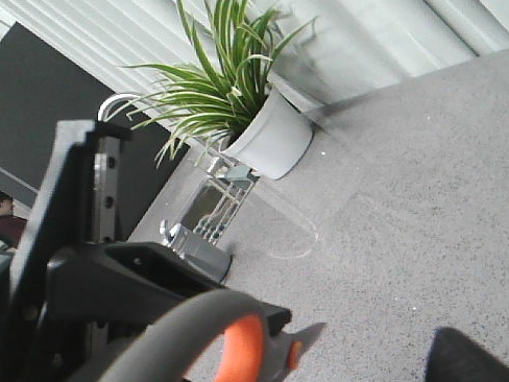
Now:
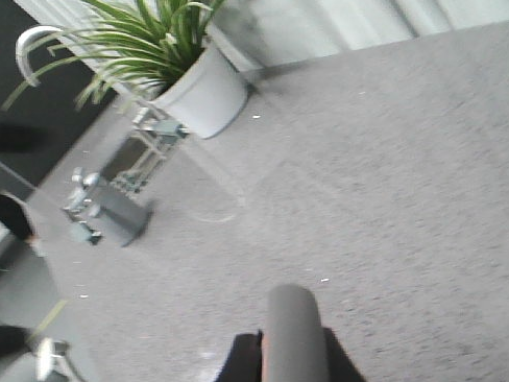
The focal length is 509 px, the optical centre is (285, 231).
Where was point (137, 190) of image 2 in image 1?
[216, 235]
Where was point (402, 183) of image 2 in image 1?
[483, 203]
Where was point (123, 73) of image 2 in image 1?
[195, 128]
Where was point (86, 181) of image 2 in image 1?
[169, 232]
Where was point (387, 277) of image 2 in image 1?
[481, 300]
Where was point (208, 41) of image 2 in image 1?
[269, 88]
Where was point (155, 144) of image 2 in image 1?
[229, 190]
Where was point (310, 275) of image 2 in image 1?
[398, 304]
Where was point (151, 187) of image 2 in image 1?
[230, 231]
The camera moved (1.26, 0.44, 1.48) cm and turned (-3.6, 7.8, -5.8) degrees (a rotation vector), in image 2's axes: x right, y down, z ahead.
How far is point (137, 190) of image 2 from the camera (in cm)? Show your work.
Same point in image 1: (216, 235)
Lens distortion: small
Corrected for the turn = (216, 235) rotated by (3.6, -7.8, 5.8) degrees = (145, 192)
Parallax in x = 145 - 137 = 8 px, too small to triangulate
Depth ≈ 118.5 cm
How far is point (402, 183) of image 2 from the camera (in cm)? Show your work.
Same point in image 1: (483, 203)
Lens distortion: small
Corrected for the turn = (483, 203) rotated by (3.6, -7.8, 5.8) degrees = (411, 189)
Parallax in x = 411 - 402 = 9 px, too small to triangulate
Depth ≈ 53.5 cm
